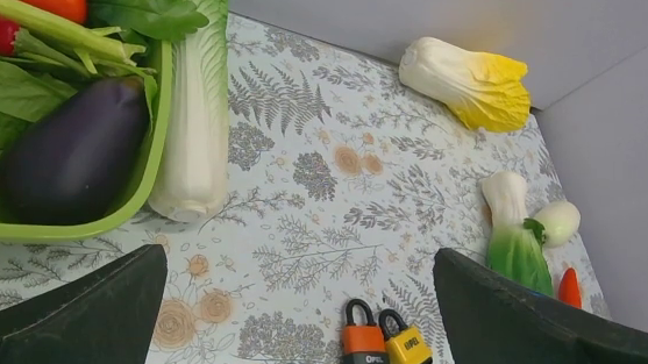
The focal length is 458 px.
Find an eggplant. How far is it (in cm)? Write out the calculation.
Position in the image: (75, 149)
Endpoints: (0, 219), (148, 112)
Size in the image = sqrt((148 - 0)^2 + (219 - 112)^2) = 183 px
Actual size: about 12.3 cm
Depth = focal length * actual size / size in the image = 458 * 12.3 / 183 = 30.8 cm
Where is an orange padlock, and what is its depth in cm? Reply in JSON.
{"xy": [362, 339], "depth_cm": 43.5}
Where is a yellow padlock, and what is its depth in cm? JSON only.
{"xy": [406, 344], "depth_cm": 45.5}
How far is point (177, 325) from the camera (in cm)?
37.1
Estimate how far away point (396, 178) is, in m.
0.591
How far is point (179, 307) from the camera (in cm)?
37.8
